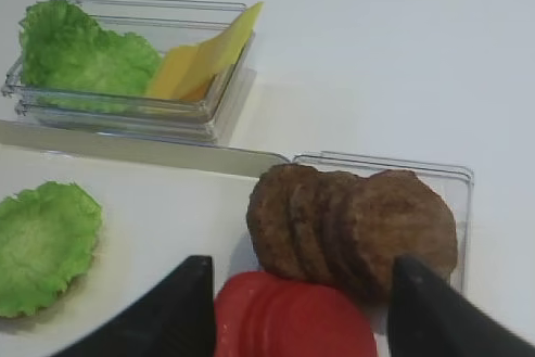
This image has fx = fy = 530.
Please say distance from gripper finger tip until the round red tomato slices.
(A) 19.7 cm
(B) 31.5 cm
A
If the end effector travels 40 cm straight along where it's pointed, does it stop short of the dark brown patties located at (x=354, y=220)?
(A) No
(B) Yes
A
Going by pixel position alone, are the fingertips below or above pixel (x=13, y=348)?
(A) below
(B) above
B
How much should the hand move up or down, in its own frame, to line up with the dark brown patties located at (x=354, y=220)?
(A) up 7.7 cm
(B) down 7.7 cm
B
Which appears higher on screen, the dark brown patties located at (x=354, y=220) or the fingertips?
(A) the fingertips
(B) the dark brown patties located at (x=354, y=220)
B
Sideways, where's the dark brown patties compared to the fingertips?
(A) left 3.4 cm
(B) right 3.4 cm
B
